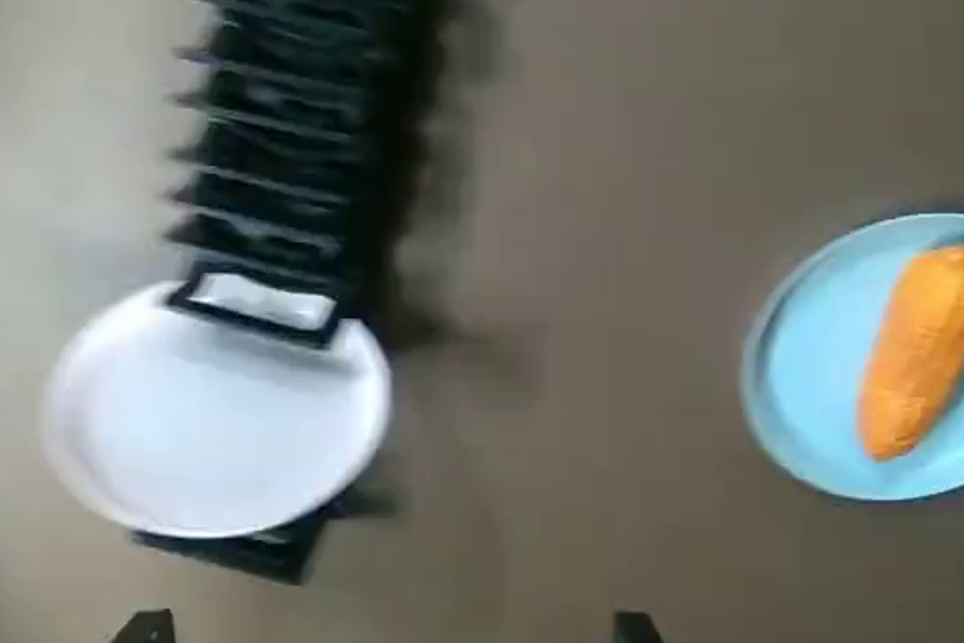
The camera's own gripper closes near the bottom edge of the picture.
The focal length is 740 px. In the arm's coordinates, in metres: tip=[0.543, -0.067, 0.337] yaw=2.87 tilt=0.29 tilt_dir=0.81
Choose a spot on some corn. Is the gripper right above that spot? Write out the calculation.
Corn: pixel (940, 304)
Where the gripper would land: (500, 255)
Error right in the picture ≈ 0.242 m
Error up in the picture ≈ -0.012 m
Picture right, in the arm's axes = (cos(yaw), sin(yaw)) = (cos(2.87), sin(2.87)) = (-0.963, 0.268)
Picture up, in the arm's axes = (-sin(yaw), cos(yaw)) = (-0.268, -0.963)
Move = error right × picture right + error up × picture up = 0.242 × (-0.963, 0.268) + (-0.012) × (-0.268, -0.963) = (-0.230, 0.076) m
Goal = tip + move = (0.543, -0.067) + (-0.230, 0.076) = (0.313, 0.009) m
Length of the move = √((-0.230)² + 0.076²) = 0.242 m
Lined up (within 0.02 m)? 0.242 ≥ 0.02, so no
